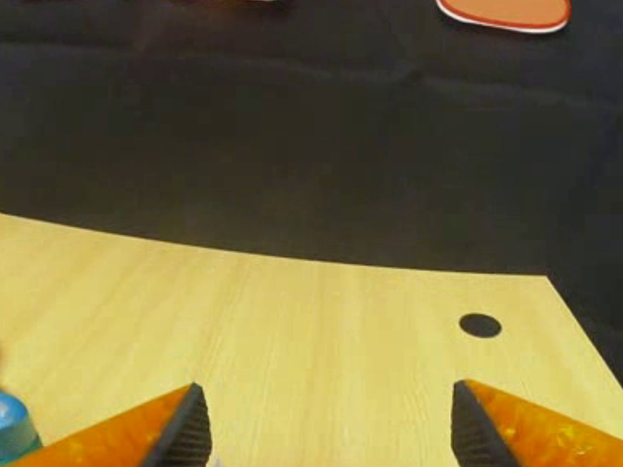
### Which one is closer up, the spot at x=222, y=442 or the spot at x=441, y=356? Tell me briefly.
The spot at x=222, y=442, I think.

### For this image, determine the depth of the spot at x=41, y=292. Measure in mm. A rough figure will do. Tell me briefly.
It's 578 mm away.

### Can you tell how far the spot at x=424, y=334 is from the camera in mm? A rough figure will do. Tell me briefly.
570 mm or so.

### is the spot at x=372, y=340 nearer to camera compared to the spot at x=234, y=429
No.

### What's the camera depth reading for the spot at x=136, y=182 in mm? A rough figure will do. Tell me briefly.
I'd estimate 671 mm.

